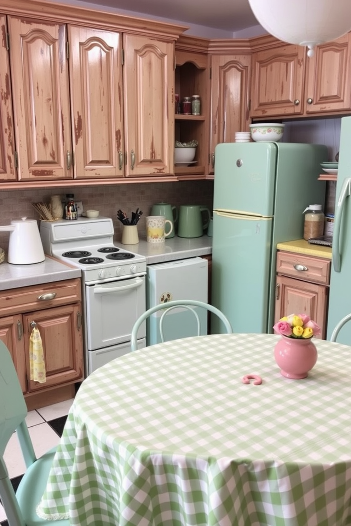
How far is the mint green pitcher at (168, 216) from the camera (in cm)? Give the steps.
Edges: (166, 203), (166, 238)
Real size ≈ 27.2 cm
Size in the image = 238 - 203 = 35 px
Focal length ≈ 490 px
Distance = focal length × real size / size in the image = 490 × 27.2 / 35 = 380.8 cm
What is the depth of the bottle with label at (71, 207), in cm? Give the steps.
Edges: (70, 193), (71, 220)
Real size ≈ 18.1 cm
Size in the image = √((71 - 70)² + (220 - 193)²) = 27 px
Distance = focal length × real size / size in the image = 490 × 18.1 / 27 = 328.5 cm
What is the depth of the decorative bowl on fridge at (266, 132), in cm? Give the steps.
Edges: (250, 132), (283, 132)
Real size ≈ 22.9 cm
Size in the image = 283 - 250 = 33 px
Distance = focal length × real size / size in the image = 490 × 22.9 / 33 = 340.0 cm
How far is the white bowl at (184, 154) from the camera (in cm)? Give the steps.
Edges: (174, 154), (195, 154)
Real size ≈ 15.4 cm
Size in the image = 195 - 174 = 21 px
Distance = focal length × real size / size in the image = 490 × 15.4 / 21 = 359.3 cm
